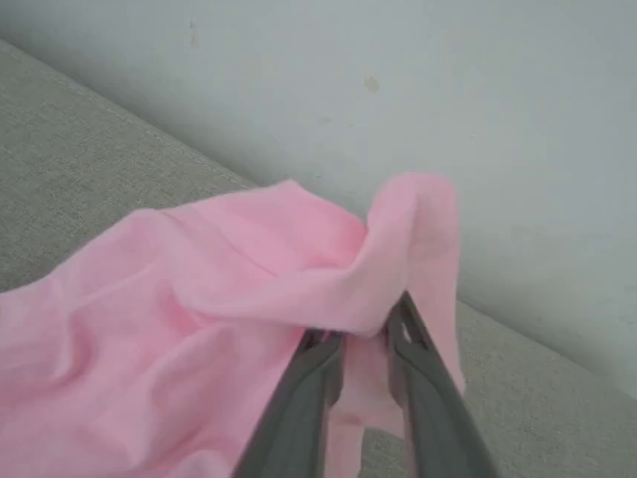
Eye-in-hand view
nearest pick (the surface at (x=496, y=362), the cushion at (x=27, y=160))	The cushion at (x=27, y=160).
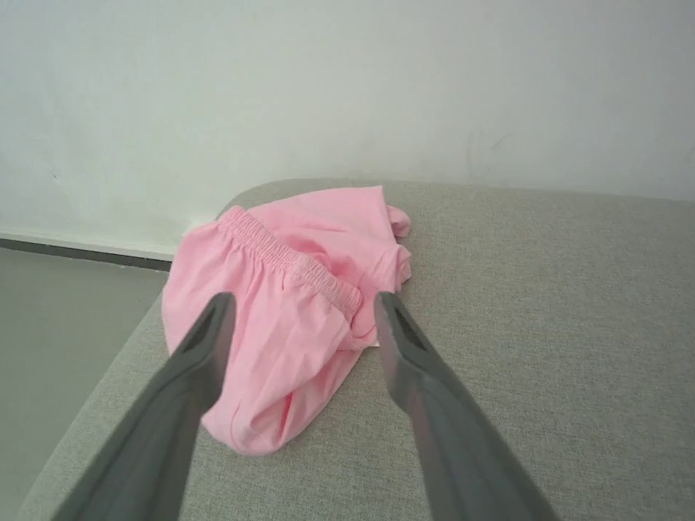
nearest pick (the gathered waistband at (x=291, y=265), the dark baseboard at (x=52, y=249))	The gathered waistband.
